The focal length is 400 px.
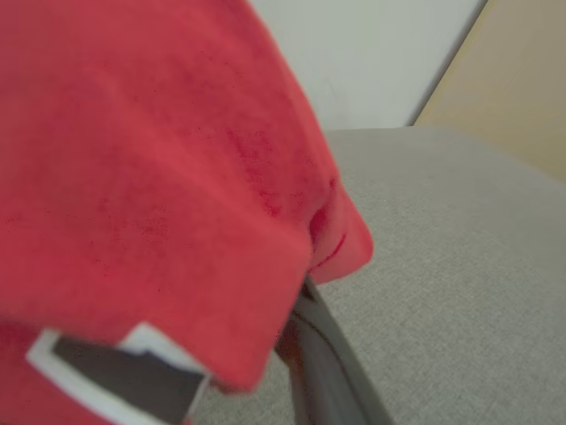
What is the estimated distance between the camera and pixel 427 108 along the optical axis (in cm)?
100.4

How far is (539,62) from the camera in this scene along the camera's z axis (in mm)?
839

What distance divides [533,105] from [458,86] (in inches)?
6.41

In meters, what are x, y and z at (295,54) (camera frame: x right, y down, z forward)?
(0.018, -0.250, 0.632)

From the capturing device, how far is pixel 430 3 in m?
0.762

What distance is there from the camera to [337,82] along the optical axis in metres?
0.732

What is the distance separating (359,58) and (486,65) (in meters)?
0.339

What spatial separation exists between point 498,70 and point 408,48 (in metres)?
0.221

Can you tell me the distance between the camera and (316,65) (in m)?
0.675

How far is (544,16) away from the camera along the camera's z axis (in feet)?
2.695

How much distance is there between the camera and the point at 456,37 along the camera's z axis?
34.98 inches

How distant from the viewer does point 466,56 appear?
93.7 centimetres

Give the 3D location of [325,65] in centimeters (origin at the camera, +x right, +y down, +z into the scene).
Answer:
(7.0, -25.2, 69.0)

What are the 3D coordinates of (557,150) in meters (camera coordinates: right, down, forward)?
(0.536, -0.122, 0.839)

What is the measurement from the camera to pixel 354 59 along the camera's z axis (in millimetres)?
724
